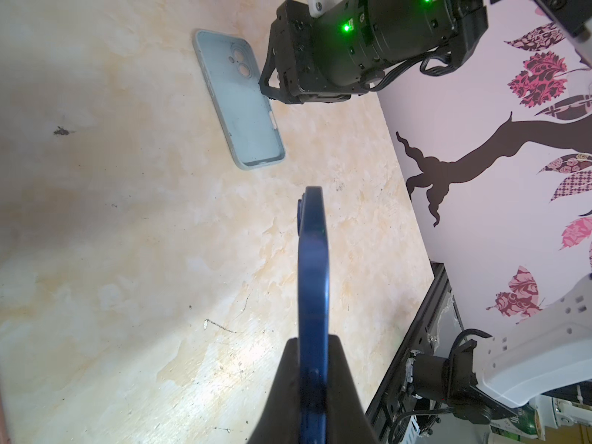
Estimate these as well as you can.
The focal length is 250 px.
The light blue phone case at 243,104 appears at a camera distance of 30 centimetres.
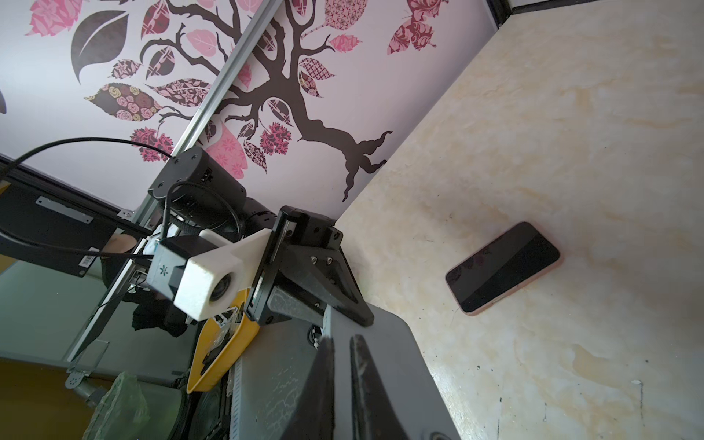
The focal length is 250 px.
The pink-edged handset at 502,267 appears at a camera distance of 36 centimetres.
